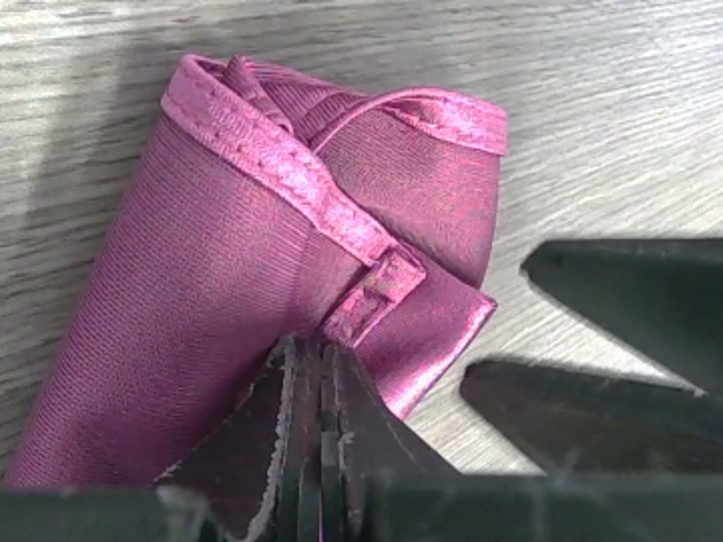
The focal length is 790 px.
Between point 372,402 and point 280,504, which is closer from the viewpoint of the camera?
point 280,504

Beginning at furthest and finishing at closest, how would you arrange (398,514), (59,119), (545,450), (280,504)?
(545,450) → (59,119) → (280,504) → (398,514)

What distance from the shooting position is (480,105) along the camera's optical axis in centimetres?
13.4

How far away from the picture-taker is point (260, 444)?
0.305ft

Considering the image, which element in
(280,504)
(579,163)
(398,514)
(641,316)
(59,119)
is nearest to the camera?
(398,514)

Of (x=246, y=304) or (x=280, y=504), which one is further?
(x=246, y=304)

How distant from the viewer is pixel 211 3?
0.117 meters

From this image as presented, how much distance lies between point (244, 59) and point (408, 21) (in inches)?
1.89

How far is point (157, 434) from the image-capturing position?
0.383 feet

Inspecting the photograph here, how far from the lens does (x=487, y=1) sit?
16.5 centimetres

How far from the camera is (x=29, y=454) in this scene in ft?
0.371

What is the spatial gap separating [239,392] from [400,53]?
2.82 inches

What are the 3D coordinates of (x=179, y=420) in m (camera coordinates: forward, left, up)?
(0.118, 0.027, -0.022)

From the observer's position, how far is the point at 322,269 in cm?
13.9

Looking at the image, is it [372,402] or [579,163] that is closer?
[372,402]

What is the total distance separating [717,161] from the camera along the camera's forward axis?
0.986 ft

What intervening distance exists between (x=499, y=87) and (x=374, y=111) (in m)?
0.062

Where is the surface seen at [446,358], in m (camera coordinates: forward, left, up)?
(0.153, -0.016, -0.017)

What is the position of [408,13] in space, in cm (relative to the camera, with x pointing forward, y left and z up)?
(14.9, -0.9, 4.9)

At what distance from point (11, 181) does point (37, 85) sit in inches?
0.53

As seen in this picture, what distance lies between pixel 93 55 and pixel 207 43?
0.062 ft

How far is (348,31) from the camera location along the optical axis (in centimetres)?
13.9
